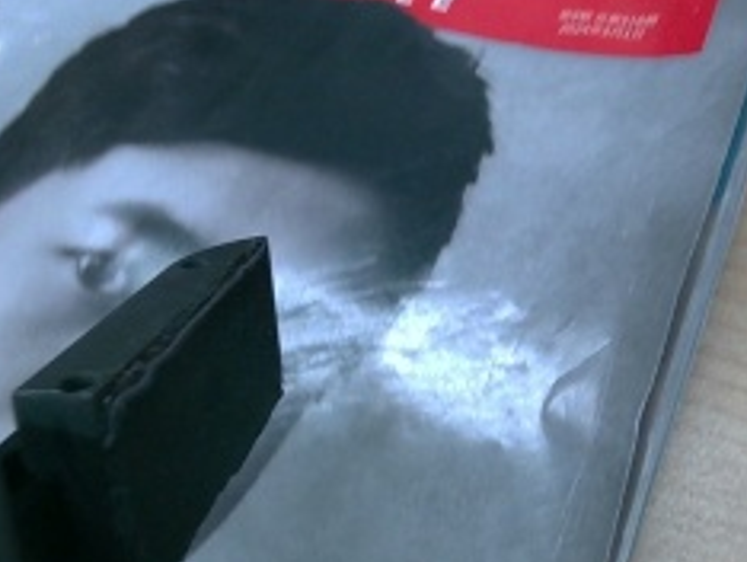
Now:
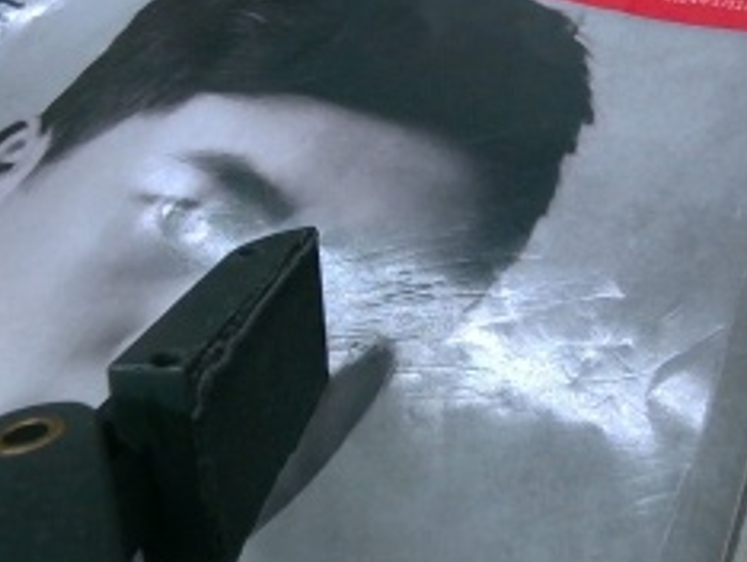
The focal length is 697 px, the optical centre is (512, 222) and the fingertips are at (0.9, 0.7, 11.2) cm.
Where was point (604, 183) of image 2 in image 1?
[504, 210]
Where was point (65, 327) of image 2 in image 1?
out of view
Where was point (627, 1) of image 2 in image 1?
[525, 34]
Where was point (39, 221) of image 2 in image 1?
out of view
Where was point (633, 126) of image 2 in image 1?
[530, 154]
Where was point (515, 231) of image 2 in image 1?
[420, 261]
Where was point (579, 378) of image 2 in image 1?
[481, 398]
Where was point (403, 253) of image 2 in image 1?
[314, 288]
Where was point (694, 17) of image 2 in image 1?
[586, 46]
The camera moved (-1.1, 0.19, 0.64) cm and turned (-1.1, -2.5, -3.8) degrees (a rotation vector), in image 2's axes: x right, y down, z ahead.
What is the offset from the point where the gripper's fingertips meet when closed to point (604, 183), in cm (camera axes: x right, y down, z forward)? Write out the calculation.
Match in image 1: (504, 210)
Lens distortion: small
With the camera's turn undone = (504, 210) rotated by (1.1, 2.5, 3.8) degrees = (536, 197)
Disparity in x = 536 − 604 = -68 px
Pixels from centre = 536 − 512 = 24 px
Depth = (focal length × move right − pixels from centre × move ahead) ÷ disparity = (697 × (-1.1) − 24 × 0.64) ÷ (-68) = (-766.7 − 15.36) ÷ (-68) = -782.06 ÷ (-68) = 11.5 cm
Right of the camera = (x − centre x) × depth ÷ focal length = (604 − 512) × 11.5 ÷ 697 = 1.5 cm
Down from the camera = (y − centre y) × depth ÷ focal length = (183 − 222) × 11.5 ÷ 697 = -0.6 cm
From the fingertips = (right, down, depth) − fingertips = (1.5, -0.6, 11.5) − (0.9, 0.7, 11.2) = (0.6, -1.3, 0.3) cm
If I closed now, would that point be between the fingertips? maybe
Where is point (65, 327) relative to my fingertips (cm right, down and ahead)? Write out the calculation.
Match in image 1: out of view, so can't triangulate
Depth by eye ≈ 11.2 cm
Right of the camera = (x − centre x) × depth ÷ focal length = (65 − 512) × 11.2 ÷ 697 = -7.2 cm
Down from the camera = (y − centre y) × depth ÷ focal length = (327 − 222) × 11.2 ÷ 697 = 1.7 cm
From the fingertips = (right, down, depth) − fingertips = (-7.2, 1.7, 11.2) − (0.9, 0.7, 11.2) = (-8.1, 1.0, 0.0) cm
If I closed now, would that point be between the fingertips? no
